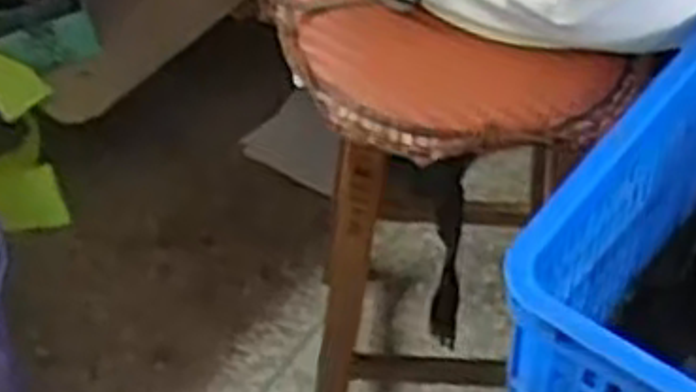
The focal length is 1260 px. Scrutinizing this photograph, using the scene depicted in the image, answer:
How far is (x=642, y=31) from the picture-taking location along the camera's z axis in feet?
3.212

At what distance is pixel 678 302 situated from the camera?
1101 mm

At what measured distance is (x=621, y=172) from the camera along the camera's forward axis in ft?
3.153

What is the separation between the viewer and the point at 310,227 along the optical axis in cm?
185.7

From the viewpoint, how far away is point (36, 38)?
1.689 m

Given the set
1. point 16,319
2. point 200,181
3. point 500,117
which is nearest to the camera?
point 500,117

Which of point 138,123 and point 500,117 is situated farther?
point 138,123

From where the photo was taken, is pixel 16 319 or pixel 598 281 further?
pixel 16 319

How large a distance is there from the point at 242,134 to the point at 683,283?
0.863 meters

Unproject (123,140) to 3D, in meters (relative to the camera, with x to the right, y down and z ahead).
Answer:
(-0.314, -0.077, 1.772)

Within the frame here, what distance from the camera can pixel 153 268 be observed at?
5.577 feet

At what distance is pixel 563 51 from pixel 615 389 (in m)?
0.304

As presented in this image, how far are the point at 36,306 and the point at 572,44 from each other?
93.0 cm

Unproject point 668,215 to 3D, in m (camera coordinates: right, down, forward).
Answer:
(0.279, 0.018, 1.100)

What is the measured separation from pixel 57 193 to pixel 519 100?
911 millimetres

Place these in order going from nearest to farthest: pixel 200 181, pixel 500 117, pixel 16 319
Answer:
pixel 500 117 → pixel 16 319 → pixel 200 181

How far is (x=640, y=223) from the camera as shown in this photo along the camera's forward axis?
104.8 centimetres

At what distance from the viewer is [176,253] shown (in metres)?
1.705

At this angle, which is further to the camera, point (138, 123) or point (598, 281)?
point (138, 123)

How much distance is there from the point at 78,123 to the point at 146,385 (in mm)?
384

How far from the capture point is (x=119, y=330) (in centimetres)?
163.5

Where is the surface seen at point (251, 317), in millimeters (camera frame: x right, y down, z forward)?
(-126, 160, 1644)

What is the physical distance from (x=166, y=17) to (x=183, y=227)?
11.93 inches
